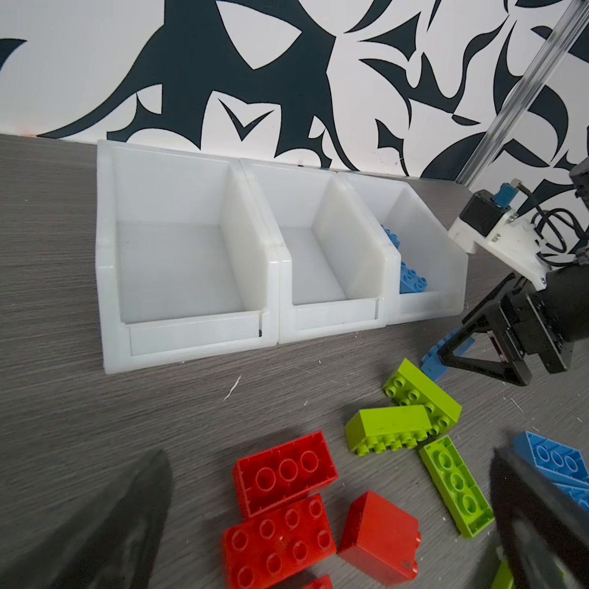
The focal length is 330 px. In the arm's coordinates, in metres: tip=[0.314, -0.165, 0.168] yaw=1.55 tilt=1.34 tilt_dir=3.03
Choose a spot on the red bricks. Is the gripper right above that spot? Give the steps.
Red bricks: at (283, 474)
Going straight down, the gripper lands at: (237, 574)
Error right in the picture: about 0.022 m
Error up in the picture: about 0.049 m
Picture right, in the arm's axes = (cos(yaw), sin(yaw)) = (cos(1.55), sin(1.55)) = (0.021, 1.000)
Picture up, in the arm's axes = (-sin(yaw), cos(yaw)) = (-1.000, 0.021)
Move = error right * picture right + error up * picture up = 0.022 * (0.021, 1.000) + 0.049 * (-1.000, 0.021) = (-0.049, 0.023) m
Target = tip + move = (0.314, -0.165) + (-0.049, 0.023) = (0.265, -0.142) m
Distance to move = sqrt((-0.049)^2 + 0.023^2) = 0.054 m
Lined up (within 0.02 m)? 0.054 >= 0.02, so no
